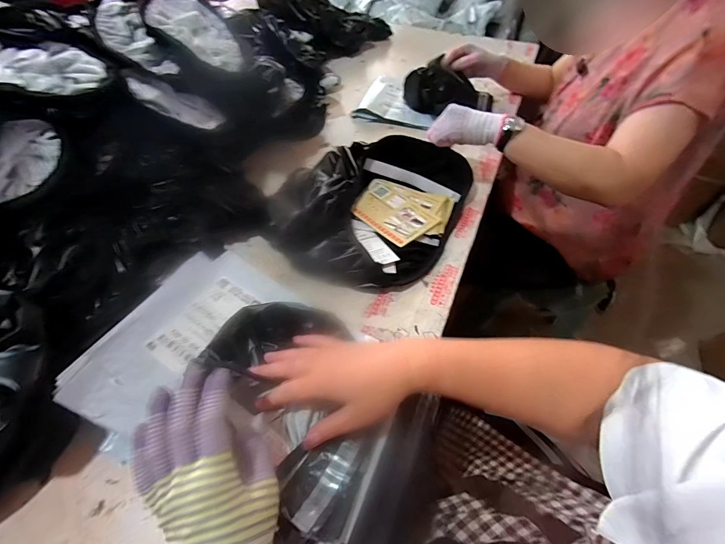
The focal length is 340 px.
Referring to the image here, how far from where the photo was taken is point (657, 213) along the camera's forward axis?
66.4cm

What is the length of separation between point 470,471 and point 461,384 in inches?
12.41

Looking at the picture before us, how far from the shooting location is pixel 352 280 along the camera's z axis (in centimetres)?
47.8

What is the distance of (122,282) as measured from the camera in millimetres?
430

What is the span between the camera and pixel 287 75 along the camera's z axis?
70.4 cm

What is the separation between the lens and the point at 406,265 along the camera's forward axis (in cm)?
51.1

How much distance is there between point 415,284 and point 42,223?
0.475m

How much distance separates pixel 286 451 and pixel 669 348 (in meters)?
1.531

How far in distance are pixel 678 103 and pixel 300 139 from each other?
64.1 cm

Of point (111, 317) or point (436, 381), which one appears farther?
point (111, 317)

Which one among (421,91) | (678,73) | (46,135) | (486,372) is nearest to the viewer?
(486,372)

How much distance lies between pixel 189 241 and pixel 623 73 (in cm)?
75.6

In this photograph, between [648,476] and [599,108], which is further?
[599,108]

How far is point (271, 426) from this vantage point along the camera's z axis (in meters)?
0.342

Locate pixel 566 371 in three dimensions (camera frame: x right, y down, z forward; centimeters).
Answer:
(18.8, 9.2, 31.1)

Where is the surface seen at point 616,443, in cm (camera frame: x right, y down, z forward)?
(20.2, 13.7, 26.8)

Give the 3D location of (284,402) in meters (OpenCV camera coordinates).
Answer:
(-0.080, 0.132, 0.342)

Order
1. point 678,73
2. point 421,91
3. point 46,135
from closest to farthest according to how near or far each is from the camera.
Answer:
point 46,135, point 678,73, point 421,91

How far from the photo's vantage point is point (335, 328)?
1.340 feet

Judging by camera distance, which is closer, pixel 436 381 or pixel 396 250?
pixel 436 381

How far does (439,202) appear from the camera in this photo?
1.936ft

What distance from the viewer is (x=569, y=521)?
34.9 centimetres

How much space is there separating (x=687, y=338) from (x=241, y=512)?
164.1 cm
